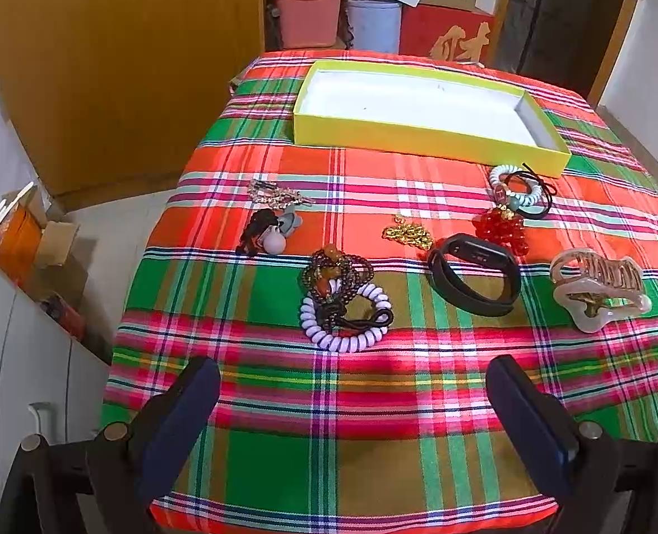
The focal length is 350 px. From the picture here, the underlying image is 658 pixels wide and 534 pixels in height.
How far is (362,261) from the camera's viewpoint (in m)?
0.234

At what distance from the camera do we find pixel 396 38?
0.978m

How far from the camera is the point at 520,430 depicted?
77 mm

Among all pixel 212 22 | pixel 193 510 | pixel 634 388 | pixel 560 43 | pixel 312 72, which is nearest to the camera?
pixel 193 510

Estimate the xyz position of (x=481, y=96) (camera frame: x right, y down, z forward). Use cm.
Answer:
(19.6, -22.3, 37.8)

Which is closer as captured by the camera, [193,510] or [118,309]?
[193,510]

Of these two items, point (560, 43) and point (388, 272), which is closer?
point (388, 272)

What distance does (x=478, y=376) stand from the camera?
0.601 ft

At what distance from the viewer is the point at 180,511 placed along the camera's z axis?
0.136 m

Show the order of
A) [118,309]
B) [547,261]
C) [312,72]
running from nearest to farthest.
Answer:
[547,261] → [312,72] → [118,309]

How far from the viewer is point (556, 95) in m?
0.439

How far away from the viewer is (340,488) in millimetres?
148

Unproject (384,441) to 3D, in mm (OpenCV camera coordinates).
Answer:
(28, 93, 164)

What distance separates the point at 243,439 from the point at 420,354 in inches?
4.39

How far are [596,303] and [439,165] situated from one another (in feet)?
0.606

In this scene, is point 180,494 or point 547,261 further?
point 547,261

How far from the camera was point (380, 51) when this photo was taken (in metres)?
1.000

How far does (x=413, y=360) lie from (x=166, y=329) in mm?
154

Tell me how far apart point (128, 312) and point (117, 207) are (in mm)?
987

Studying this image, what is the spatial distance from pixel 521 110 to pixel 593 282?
1.015 feet

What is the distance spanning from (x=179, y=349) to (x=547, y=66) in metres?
2.319

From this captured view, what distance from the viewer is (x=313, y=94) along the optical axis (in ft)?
1.198

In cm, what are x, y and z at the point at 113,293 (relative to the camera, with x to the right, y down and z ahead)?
(-58.4, 7.4, 80.1)
